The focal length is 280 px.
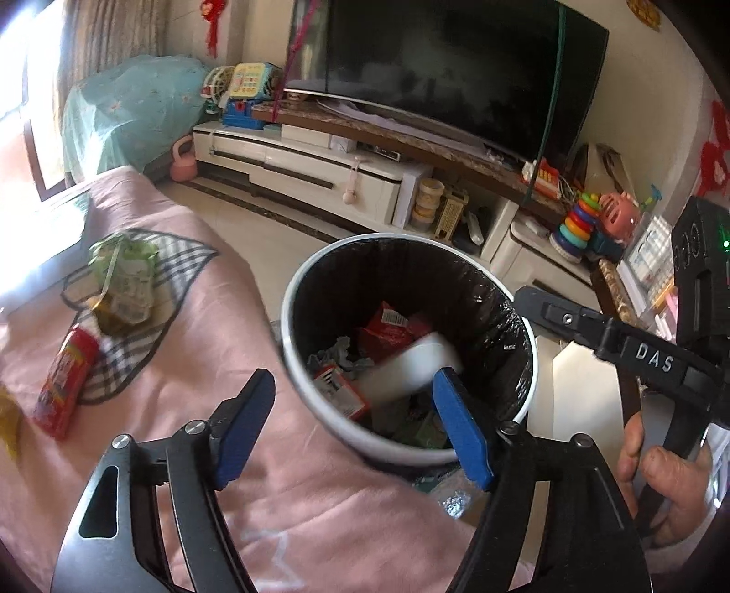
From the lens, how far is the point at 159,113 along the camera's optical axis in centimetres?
94.5

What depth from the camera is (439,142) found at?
835 millimetres

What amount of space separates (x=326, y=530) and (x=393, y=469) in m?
0.05

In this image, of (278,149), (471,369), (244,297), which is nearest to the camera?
(244,297)

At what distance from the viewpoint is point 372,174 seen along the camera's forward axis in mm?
910

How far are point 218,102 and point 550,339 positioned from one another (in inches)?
72.08

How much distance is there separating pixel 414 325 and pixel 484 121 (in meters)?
0.92

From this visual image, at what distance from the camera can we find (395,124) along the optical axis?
0.84m

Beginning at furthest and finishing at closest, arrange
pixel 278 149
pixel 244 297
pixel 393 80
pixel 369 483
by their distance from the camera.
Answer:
pixel 278 149 → pixel 393 80 → pixel 244 297 → pixel 369 483

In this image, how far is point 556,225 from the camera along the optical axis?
74.4 centimetres

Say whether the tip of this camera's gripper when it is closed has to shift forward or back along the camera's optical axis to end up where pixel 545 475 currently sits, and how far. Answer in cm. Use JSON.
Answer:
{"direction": "back", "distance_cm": 7.9}

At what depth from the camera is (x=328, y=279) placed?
24.0 centimetres

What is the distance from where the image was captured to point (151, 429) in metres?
0.13

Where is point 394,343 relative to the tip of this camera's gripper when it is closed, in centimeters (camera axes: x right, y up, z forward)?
(4.6, -1.1, 16.1)

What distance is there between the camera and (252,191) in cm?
124.0

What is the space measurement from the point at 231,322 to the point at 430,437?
191 millimetres

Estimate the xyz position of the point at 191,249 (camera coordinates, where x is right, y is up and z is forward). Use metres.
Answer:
(-0.152, 0.048, 0.235)

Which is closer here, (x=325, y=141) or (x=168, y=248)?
(x=168, y=248)

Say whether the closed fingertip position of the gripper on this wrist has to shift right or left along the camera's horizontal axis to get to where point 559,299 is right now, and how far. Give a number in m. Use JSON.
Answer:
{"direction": "right", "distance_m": 0.115}

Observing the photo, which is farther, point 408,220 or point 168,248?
point 408,220

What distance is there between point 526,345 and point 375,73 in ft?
3.71

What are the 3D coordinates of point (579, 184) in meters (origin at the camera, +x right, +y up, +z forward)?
(0.864, 0.437, 0.732)

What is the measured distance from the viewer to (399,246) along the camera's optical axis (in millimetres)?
266

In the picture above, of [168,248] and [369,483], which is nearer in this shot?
[369,483]

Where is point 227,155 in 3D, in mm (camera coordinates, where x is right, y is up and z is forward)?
(-597, 697, 1144)

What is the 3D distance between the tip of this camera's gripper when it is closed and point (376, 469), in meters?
0.07

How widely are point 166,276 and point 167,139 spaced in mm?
1428
